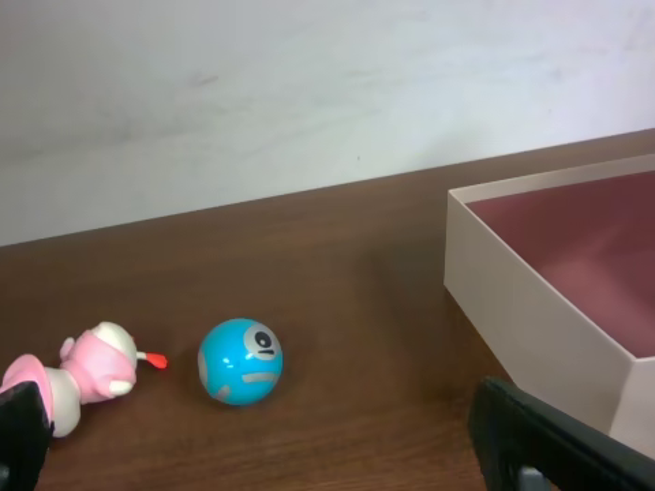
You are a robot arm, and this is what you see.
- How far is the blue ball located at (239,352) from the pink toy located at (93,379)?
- 115 millimeters.
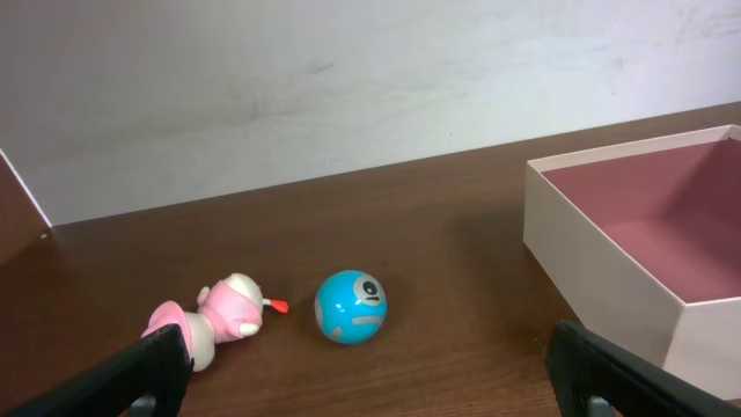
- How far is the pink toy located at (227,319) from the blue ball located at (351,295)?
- 116 millimeters.
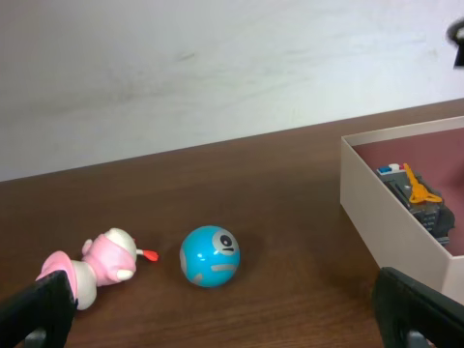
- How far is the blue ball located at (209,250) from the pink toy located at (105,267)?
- 115 millimeters.
